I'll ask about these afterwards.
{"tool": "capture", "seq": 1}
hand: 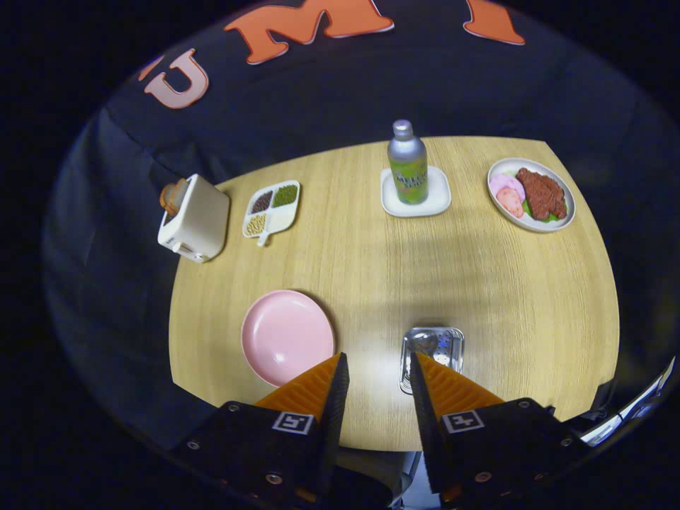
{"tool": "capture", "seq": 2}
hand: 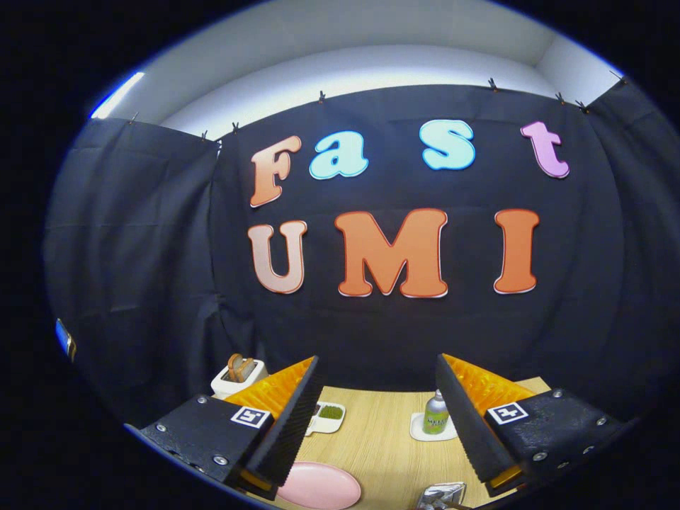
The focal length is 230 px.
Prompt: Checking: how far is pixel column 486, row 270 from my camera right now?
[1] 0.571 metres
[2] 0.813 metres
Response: 1

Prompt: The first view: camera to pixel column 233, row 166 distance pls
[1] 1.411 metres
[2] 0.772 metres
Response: 2

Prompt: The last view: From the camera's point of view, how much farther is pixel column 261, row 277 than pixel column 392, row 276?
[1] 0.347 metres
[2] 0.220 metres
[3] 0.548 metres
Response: 2

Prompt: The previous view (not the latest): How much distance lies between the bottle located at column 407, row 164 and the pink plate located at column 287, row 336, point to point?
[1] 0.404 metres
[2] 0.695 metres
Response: 1

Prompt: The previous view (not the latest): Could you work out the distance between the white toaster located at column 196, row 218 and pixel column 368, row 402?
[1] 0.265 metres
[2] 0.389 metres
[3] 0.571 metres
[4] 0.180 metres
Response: 3

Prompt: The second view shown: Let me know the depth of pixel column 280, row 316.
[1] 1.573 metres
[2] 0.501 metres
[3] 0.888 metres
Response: 3

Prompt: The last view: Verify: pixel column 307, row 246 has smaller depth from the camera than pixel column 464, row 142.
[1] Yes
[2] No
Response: 2

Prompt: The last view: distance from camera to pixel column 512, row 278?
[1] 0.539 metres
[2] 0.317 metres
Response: 1

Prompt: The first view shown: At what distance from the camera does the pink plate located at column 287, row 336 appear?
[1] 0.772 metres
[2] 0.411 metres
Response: 2

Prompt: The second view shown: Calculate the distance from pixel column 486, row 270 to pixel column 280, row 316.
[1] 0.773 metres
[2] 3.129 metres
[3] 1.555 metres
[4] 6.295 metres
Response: 1

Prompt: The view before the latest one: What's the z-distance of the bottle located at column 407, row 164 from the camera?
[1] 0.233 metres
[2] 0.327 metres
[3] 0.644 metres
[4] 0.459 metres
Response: 2

